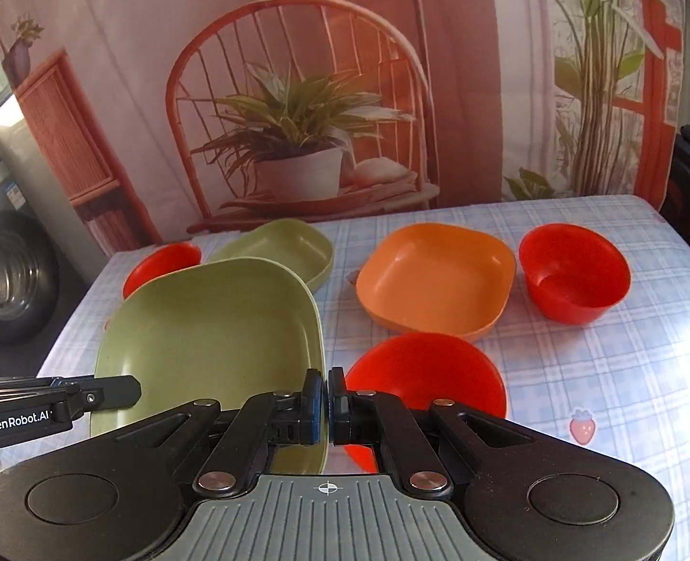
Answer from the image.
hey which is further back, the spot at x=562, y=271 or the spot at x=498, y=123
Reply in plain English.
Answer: I'd go with the spot at x=498, y=123.
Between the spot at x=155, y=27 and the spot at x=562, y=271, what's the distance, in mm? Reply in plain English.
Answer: Roughly 636 mm in a straight line.
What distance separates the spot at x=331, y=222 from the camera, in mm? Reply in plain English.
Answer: Close to 514 mm.
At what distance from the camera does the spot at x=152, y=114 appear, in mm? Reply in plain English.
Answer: The camera is 490 mm from the spot at x=152, y=114.
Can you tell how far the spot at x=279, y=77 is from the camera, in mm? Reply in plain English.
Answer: I'd say 456 mm.
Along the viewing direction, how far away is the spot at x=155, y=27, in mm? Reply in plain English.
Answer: It's about 383 mm away.
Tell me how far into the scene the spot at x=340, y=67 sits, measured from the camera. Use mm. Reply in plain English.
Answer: Close to 445 mm.
